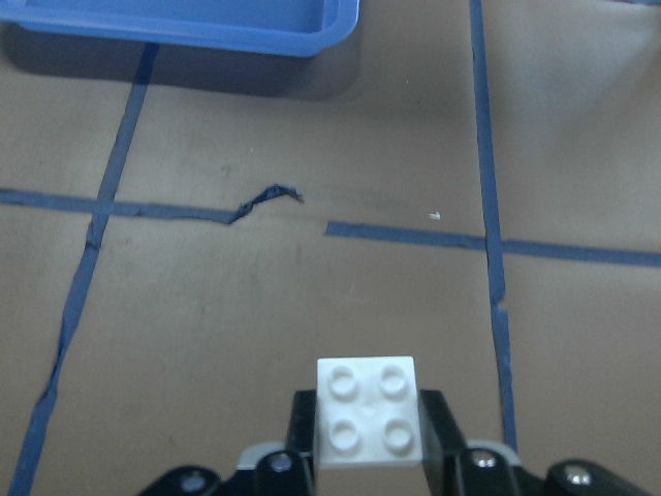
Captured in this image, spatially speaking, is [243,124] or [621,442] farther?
[243,124]

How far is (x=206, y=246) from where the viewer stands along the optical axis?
284 mm

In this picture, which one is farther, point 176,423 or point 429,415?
point 176,423

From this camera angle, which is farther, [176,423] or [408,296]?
[408,296]

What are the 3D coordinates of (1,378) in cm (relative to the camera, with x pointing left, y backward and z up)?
(17.1, -24.6, -6.7)

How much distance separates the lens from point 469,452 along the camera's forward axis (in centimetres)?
11.5

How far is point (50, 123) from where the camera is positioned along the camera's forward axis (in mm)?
312

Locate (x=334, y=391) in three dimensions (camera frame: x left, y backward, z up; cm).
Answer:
(0.0, -15.5, -4.6)

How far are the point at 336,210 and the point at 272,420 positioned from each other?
0.421 feet

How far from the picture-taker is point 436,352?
0.267 metres

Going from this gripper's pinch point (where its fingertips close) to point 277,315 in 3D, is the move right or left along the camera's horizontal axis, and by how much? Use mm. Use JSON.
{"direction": "left", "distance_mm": 43}

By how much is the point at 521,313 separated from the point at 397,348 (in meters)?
0.077

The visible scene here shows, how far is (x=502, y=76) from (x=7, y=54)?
13.93 inches

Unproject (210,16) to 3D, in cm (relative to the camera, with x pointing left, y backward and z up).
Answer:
(9.2, -36.1, 17.4)

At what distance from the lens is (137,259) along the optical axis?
0.278m

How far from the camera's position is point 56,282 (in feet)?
0.882

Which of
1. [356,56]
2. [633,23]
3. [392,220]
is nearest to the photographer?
[392,220]

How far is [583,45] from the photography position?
1.236 ft

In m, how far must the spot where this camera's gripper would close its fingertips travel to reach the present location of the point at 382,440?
0.012

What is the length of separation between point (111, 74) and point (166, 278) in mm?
159

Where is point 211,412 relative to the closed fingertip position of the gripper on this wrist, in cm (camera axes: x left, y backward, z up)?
(7.4, -8.6, -2.7)

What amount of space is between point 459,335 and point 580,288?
8.4cm

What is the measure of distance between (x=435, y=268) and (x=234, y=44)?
0.192m

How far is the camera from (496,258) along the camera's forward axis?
293 mm

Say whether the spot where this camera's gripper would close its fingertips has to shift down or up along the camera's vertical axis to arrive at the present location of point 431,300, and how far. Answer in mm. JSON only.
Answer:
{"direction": "up", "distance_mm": 27}

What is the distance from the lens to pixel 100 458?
0.234m

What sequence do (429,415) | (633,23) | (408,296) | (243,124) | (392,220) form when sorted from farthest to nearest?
(633,23) > (243,124) > (392,220) > (408,296) > (429,415)
